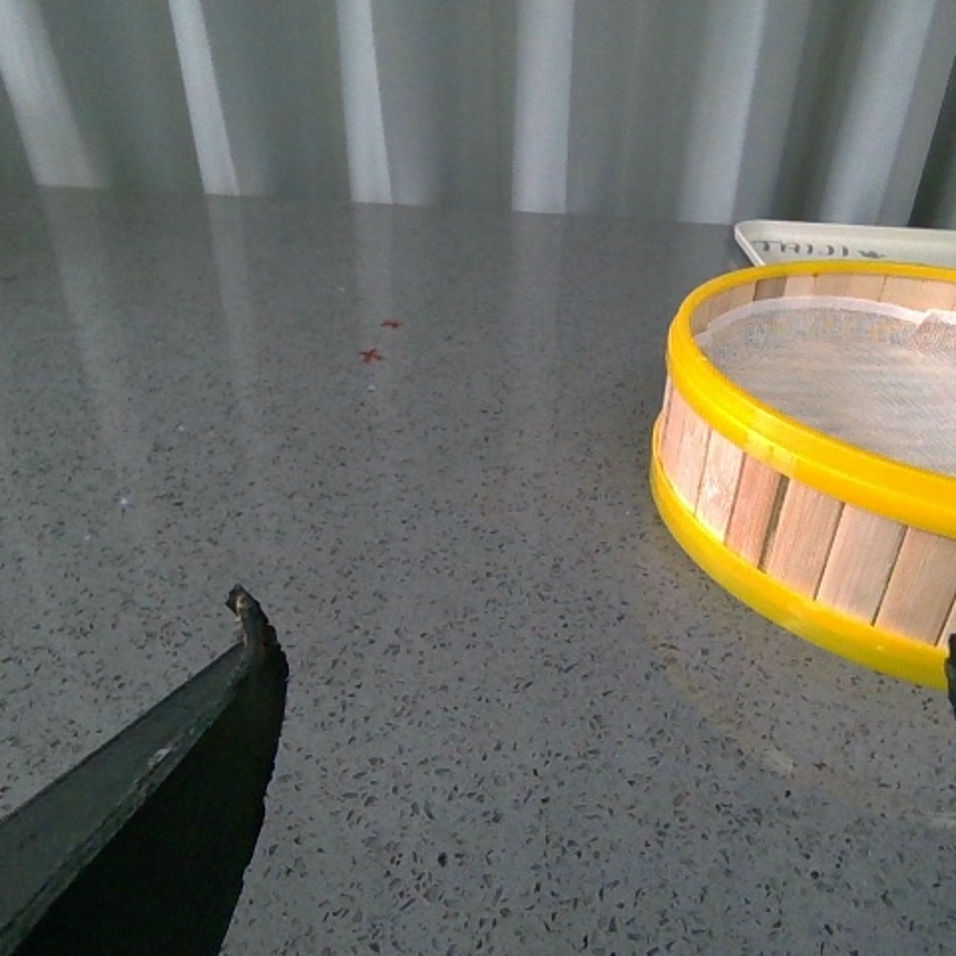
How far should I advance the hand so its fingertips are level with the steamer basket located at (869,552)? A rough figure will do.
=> The steamer basket located at (869,552) is 11 cm ahead.
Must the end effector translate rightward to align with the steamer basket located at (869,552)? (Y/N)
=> Y
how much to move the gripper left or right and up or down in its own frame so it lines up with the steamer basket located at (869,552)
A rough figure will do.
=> The alignment correction needed for the steamer basket located at (869,552) in gripper coordinates is 8 cm to the right and 6 cm down.
